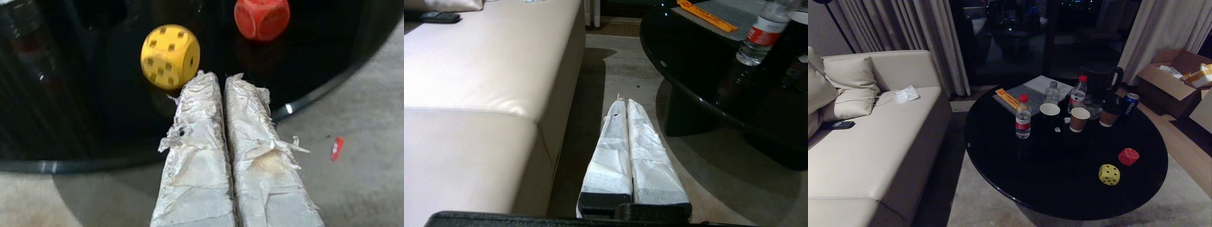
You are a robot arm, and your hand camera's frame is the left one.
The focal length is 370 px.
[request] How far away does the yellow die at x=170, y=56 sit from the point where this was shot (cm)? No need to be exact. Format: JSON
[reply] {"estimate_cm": 38}
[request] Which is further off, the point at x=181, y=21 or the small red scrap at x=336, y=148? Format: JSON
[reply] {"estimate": "small red scrap at x=336, y=148"}
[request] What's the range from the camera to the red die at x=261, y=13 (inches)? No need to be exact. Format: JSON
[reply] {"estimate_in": 17}
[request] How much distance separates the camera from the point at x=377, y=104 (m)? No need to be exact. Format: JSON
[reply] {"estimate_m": 0.93}
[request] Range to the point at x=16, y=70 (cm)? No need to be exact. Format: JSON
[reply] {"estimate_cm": 46}
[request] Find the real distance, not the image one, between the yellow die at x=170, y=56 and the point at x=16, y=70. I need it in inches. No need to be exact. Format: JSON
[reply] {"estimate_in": 9}
